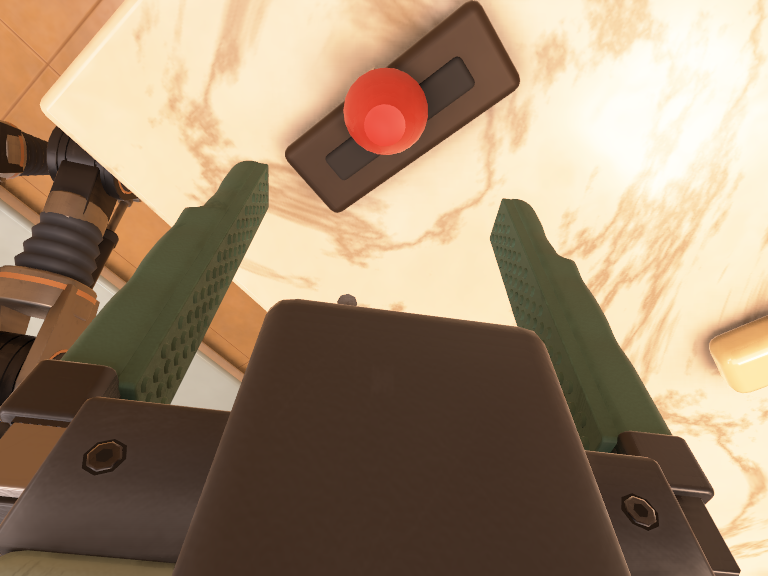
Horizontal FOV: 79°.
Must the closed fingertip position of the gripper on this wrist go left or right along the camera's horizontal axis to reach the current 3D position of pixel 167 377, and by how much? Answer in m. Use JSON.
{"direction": "left", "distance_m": 0.043}

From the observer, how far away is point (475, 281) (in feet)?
1.099

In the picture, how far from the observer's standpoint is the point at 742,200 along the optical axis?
0.294 m

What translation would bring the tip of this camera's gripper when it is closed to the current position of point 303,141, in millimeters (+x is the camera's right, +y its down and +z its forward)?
(-45, -52, 95)

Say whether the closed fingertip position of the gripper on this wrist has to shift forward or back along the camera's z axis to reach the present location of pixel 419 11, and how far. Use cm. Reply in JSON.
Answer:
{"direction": "forward", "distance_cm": 7.2}

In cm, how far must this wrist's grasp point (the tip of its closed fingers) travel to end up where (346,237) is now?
15.3

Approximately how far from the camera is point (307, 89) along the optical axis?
26.1 cm

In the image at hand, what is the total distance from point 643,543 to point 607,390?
0.038m

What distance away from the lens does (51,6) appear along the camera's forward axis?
102.5 centimetres

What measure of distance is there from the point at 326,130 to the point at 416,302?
0.474 ft

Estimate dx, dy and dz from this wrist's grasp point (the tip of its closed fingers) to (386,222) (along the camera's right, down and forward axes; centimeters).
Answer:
(0.2, -1.3, 14.3)

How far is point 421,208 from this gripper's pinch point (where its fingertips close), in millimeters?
140

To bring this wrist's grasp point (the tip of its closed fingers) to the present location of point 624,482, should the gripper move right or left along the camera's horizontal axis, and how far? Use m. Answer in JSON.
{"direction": "right", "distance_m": 0.033}

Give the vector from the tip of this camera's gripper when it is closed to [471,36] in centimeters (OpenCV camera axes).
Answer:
(4.3, -9.2, 6.2)

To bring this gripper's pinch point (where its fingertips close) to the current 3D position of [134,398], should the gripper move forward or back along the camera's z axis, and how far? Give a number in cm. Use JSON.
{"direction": "back", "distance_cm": 8.7}

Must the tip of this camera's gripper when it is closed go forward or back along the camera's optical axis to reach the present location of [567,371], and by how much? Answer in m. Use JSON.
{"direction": "back", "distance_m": 0.067}

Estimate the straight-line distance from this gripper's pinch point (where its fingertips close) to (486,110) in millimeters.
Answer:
120

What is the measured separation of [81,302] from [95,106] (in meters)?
0.533

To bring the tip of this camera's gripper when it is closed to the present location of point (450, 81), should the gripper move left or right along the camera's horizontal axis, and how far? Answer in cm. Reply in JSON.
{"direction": "right", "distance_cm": 3.4}

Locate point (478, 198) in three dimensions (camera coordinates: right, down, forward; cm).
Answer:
(6.0, -5.7, 29.7)
